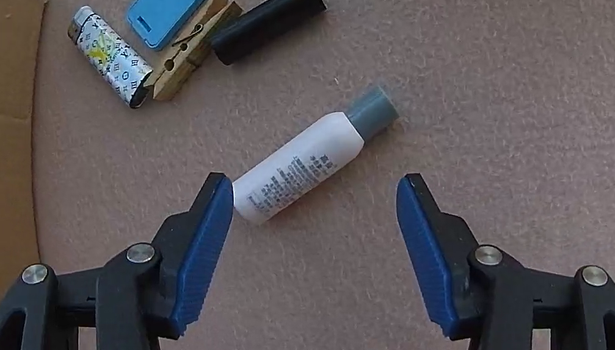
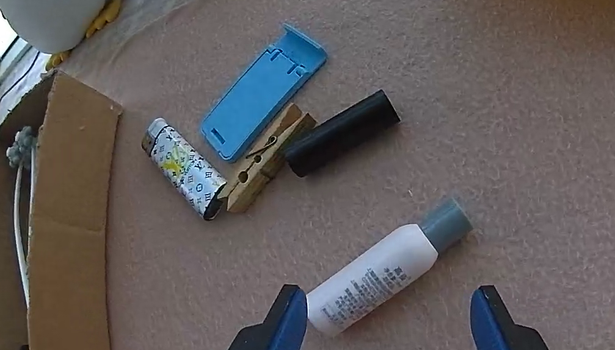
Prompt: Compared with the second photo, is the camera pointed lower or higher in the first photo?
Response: Lower.

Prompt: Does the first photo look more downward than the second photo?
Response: Yes.

